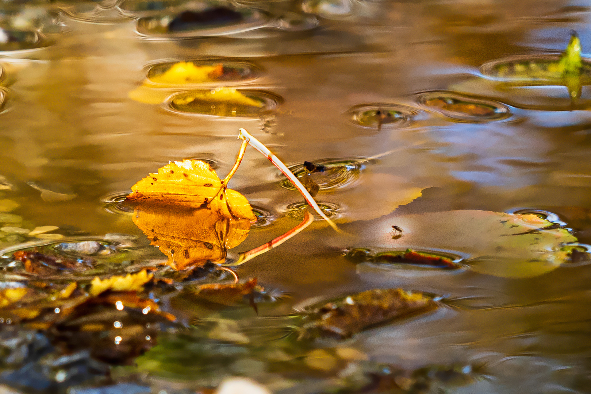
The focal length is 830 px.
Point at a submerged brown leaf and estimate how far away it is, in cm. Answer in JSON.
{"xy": [367, 311], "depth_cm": 25.9}
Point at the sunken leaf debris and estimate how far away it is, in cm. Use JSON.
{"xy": [479, 240], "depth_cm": 29.3}
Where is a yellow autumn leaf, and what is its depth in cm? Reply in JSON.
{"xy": [192, 189], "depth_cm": 30.7}
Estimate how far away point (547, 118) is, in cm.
38.4
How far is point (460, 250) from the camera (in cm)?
28.9
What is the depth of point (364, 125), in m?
0.387
